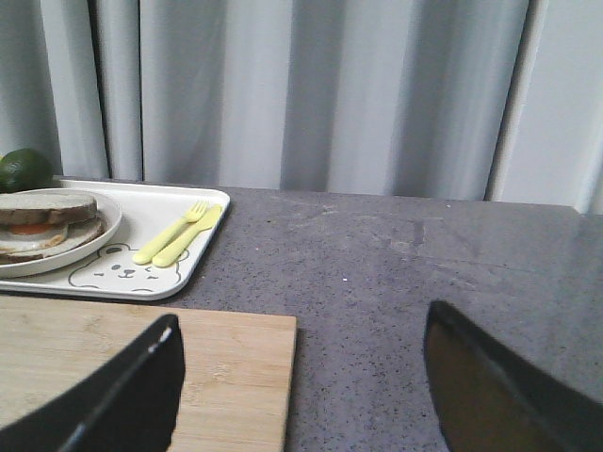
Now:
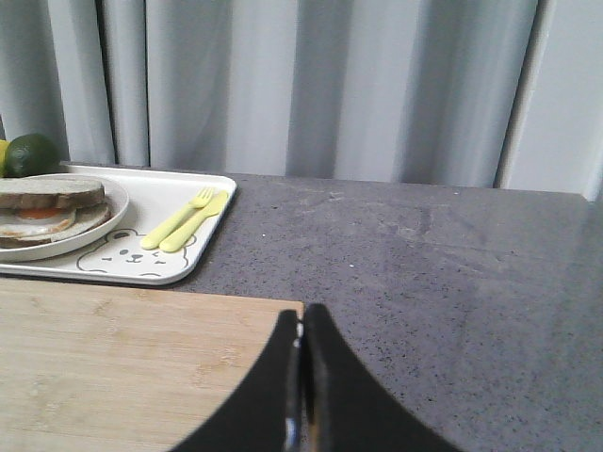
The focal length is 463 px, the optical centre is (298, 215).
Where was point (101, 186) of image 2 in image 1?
[93, 201]
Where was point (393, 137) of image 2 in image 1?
[386, 151]
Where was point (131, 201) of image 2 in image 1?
[124, 216]
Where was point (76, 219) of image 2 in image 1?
[68, 235]
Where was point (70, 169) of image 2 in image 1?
[63, 184]
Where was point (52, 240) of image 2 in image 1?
[44, 256]
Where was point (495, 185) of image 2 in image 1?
[486, 198]
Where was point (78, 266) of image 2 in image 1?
[70, 281]
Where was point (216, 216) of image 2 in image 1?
[209, 230]
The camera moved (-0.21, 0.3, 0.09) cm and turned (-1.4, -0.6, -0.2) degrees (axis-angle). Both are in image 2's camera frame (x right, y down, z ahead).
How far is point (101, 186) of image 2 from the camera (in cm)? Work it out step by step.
In image 1: (93, 201)
Lens distortion: small
Without the rotation = (93, 201) rotated by (1.4, 0.6, 0.2) degrees = (99, 189)
Parallax in y = 189 - 186 = 3 px, too small to triangulate
Depth ≈ 55.0 cm
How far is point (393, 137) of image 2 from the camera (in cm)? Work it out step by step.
In image 1: (386, 151)
Lens distortion: small
Without the rotation = (386, 151) rotated by (1.4, 0.6, 0.2) degrees = (392, 140)
Parallax in y = 140 - 137 = 3 px, too small to triangulate
Depth ≈ 71.7 cm
